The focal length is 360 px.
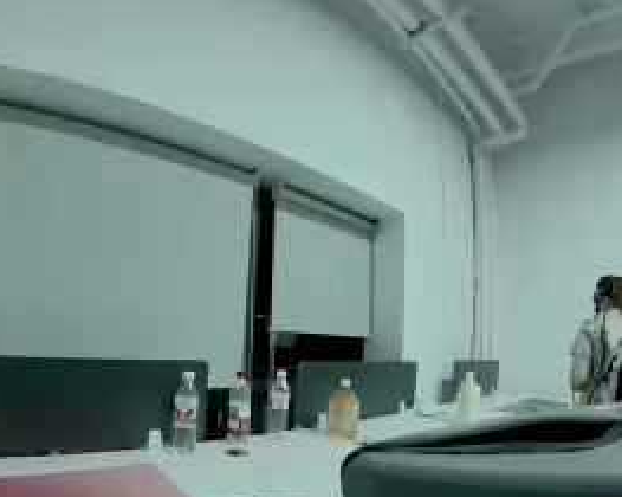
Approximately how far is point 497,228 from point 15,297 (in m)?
3.155

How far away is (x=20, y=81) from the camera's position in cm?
81.0

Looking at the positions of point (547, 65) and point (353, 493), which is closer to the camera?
point (353, 493)

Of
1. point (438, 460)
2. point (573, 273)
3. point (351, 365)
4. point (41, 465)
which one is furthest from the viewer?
point (573, 273)

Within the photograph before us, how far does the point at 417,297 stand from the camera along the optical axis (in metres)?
1.935

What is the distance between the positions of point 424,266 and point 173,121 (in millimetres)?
1518

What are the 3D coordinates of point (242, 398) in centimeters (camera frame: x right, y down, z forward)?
(-19.7, 44.2, 97.6)

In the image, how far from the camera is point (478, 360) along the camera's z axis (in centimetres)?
222.4

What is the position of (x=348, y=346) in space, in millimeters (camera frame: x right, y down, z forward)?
(207, 508, 1837)

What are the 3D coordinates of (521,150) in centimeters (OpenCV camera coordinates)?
(176.7, -86.7, 291.8)

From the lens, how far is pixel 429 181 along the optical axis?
2271 mm

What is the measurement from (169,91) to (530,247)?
2758 mm

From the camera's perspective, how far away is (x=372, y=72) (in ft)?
6.659

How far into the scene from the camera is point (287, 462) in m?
0.836

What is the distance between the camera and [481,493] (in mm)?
71

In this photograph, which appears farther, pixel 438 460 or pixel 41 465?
pixel 41 465

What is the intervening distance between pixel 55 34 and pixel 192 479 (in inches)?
50.89

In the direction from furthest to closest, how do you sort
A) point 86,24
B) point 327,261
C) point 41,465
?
1. point 327,261
2. point 86,24
3. point 41,465

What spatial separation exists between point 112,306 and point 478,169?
2818 millimetres

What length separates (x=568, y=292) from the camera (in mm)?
2465

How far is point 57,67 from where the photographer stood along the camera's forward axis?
85.0cm

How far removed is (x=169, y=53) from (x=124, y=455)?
1263 millimetres
